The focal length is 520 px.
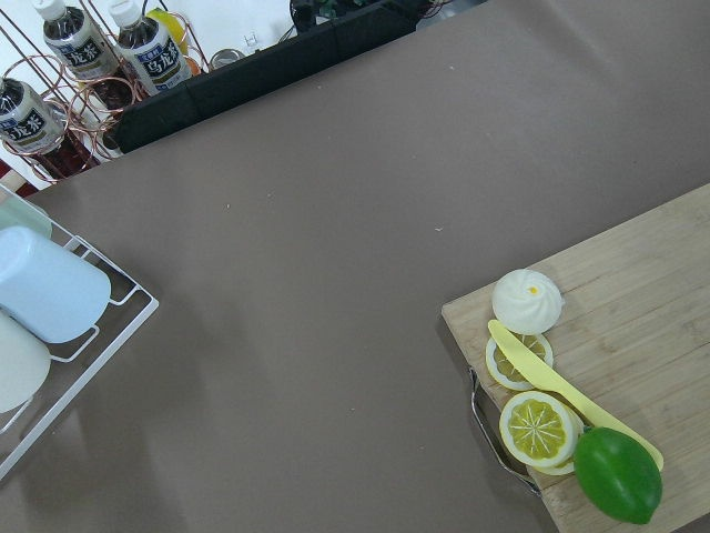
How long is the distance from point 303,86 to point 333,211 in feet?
0.60

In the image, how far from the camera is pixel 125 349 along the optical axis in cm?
51.7

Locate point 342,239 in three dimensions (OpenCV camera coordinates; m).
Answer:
(-0.014, -0.032, 0.541)

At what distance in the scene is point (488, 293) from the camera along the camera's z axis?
0.48 m

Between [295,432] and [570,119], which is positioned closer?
[295,432]

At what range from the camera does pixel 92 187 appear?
60.4 centimetres

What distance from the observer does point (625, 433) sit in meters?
0.39

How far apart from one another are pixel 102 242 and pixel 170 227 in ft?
0.25

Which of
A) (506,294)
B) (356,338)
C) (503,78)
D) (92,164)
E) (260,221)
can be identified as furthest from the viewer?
(92,164)

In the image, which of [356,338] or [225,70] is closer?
[356,338]

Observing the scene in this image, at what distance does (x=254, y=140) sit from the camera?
1.991 feet

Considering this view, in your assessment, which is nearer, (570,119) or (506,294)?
(506,294)

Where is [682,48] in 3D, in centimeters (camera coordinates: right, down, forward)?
(37.9, -25.6, 59.4)

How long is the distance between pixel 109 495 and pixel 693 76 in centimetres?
74.2

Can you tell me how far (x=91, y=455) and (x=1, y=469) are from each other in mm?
84

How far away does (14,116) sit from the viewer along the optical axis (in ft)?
1.87

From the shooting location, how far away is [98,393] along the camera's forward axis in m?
0.50

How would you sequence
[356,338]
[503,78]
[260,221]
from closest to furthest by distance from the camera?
[356,338]
[260,221]
[503,78]

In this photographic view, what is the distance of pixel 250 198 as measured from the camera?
1.883 ft

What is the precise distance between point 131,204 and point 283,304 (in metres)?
0.22

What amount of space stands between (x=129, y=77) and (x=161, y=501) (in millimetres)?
506

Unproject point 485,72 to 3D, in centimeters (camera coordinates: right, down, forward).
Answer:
(15.4, -23.3, 61.0)

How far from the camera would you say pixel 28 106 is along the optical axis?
57.7 centimetres
